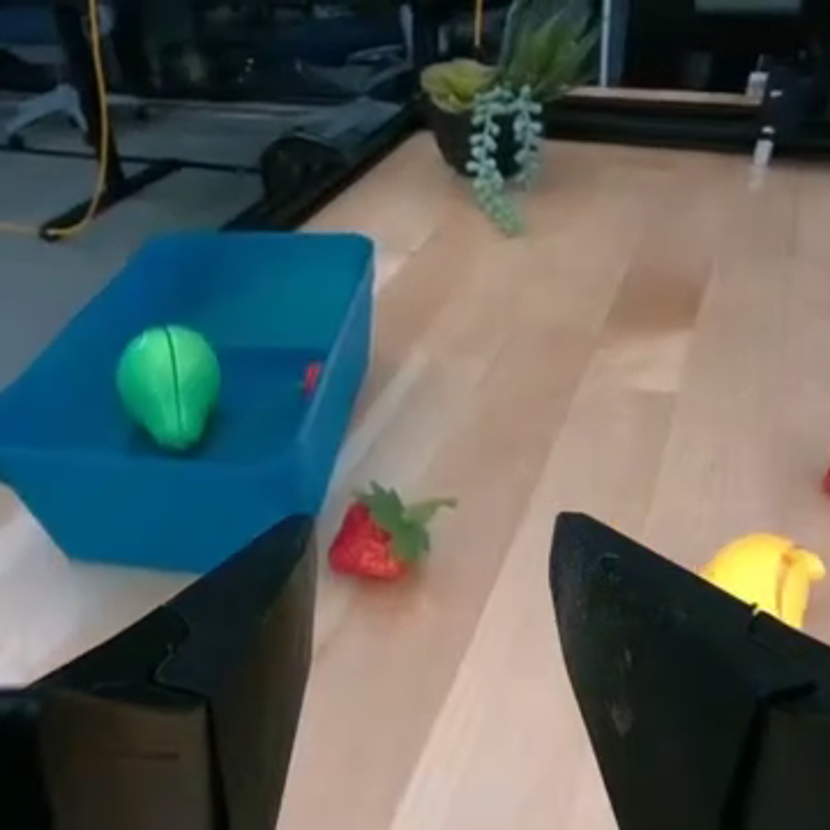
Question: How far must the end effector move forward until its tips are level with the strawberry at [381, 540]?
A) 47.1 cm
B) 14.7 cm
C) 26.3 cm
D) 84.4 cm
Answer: B

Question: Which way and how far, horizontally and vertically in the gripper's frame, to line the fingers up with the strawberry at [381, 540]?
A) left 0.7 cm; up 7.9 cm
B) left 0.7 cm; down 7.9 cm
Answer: B

